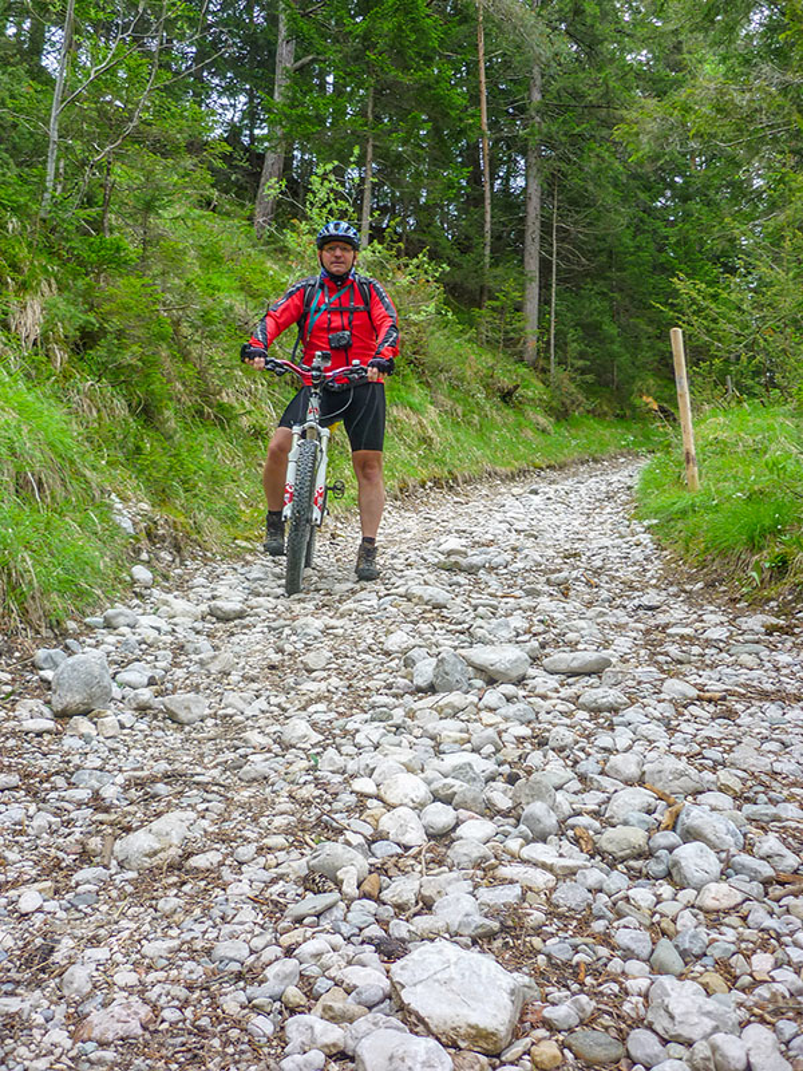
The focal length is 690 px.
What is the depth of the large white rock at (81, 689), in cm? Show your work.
Opposite edges: (82, 653), (82, 715)
Actual size ≈ 28.2 cm
Size in pixels = 715 - 653 = 62 px
Distance from the camera = focal length * actual size / size in pixels = 690 * 28.2 / 62 = 313.8 cm
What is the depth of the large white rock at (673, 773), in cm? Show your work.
Opposite edges: (644, 766), (704, 787)
Actual size ≈ 23.7 cm
Size in pixels = sqrt((704 - 644)^2 + (787 - 766)^2) = 64 px
Distance from the camera = focal length * actual size / size in pixels = 690 * 23.7 / 64 = 255.5 cm
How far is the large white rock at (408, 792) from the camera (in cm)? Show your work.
Opposite edges: (378, 792), (431, 795)
Actual size ≈ 19.3 cm
Size in pixels = sqrt((431 - 378)^2 + (795 - 792)^2) = 53 px
Distance from the camera = focal length * actual size / size in pixels = 690 * 19.3 / 53 = 251.3 cm
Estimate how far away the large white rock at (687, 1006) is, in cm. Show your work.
Opposite edges: (648, 1004), (739, 1022)
Actual size ≈ 20.6 cm
Size in pixels = sqrt((739 - 648)^2 + (1022 - 1004)^2) = 93 px
Distance from the camera = focal length * actual size / size in pixels = 690 * 20.6 / 93 = 152.8 cm
